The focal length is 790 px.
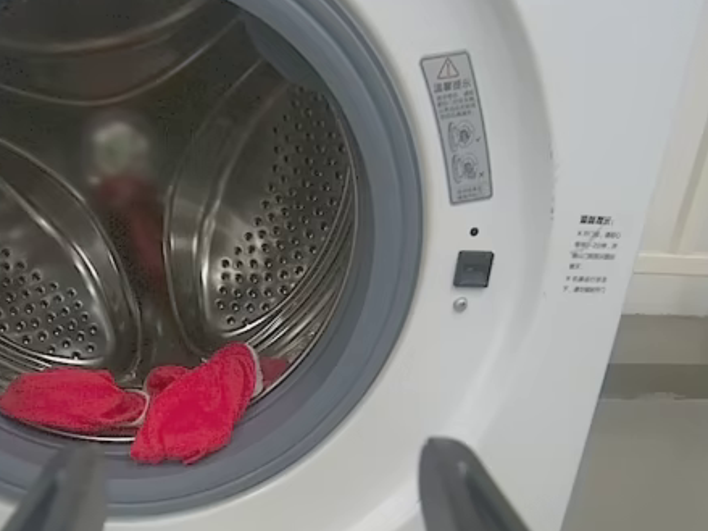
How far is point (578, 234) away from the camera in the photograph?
0.451 metres

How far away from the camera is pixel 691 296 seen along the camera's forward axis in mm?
1640

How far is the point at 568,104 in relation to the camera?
1.395 feet

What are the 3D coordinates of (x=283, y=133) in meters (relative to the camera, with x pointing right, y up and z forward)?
(-0.062, 0.113, 0.696)

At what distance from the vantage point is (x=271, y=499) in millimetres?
475

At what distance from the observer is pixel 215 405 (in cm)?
48.9

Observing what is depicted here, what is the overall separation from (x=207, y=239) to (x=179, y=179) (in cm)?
6.1

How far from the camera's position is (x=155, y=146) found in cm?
72.0

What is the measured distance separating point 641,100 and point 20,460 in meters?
0.389

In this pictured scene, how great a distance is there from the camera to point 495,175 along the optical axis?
17.55 inches

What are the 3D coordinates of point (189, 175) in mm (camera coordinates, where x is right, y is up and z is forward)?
(-151, 82, 726)

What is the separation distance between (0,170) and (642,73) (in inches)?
20.24

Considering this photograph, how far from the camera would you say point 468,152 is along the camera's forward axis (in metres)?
0.438

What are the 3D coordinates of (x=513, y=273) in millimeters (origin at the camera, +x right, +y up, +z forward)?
(91, -6, 468)

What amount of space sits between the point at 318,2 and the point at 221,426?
25.2cm

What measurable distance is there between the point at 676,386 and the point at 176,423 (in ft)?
3.784

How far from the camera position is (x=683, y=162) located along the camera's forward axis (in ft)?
4.917

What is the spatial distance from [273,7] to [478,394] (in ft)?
0.826
